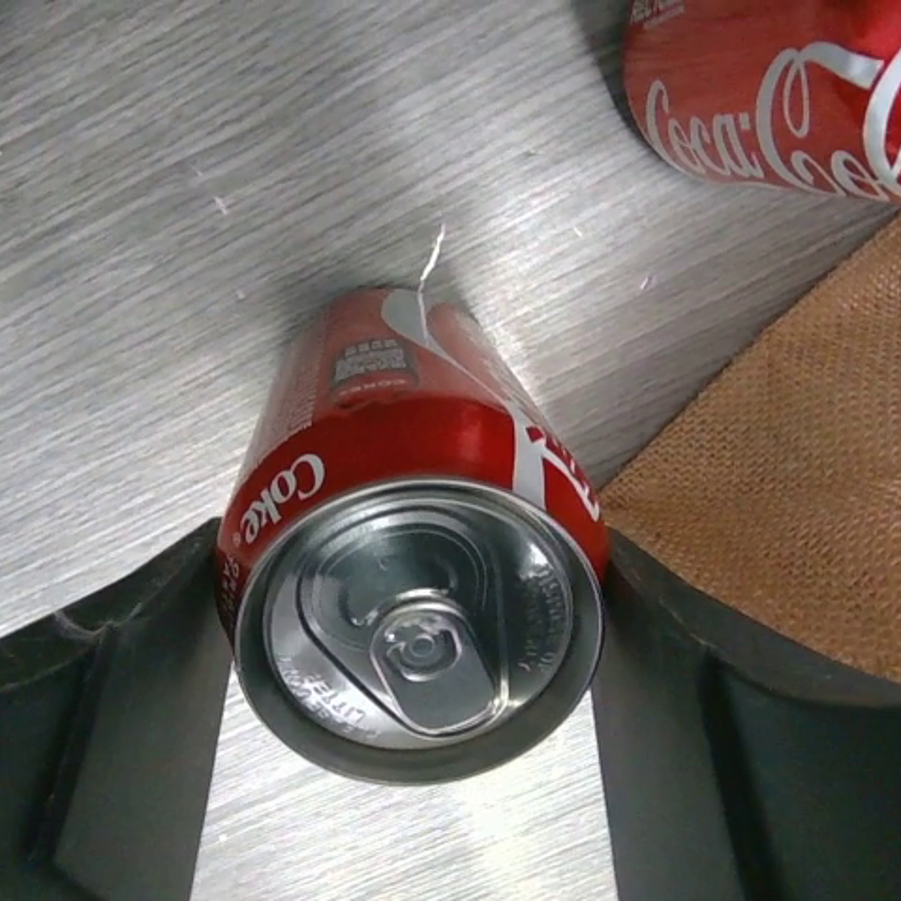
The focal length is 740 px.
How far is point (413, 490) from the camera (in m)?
0.10
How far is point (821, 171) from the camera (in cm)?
12.1
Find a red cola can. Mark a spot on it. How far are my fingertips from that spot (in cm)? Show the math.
Where the fingertips would meet: pixel (407, 537), depth ≈ 14.9 cm
Red cola can: pixel (412, 535), depth ≈ 10.7 cm
Ahead = object depth - fingertip depth = 10.7 - 14.9 = -4.2 cm
Right of the fingertips ≈ 0.1 cm
Down from the fingertips ≈ -0.5 cm
Distance = sqrt(ahead^2 + right^2 + down^2) = sqrt((-4.2)^2 + 0.1^2 + (-0.5)^2) = 4.2 cm
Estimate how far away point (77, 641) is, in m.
0.08
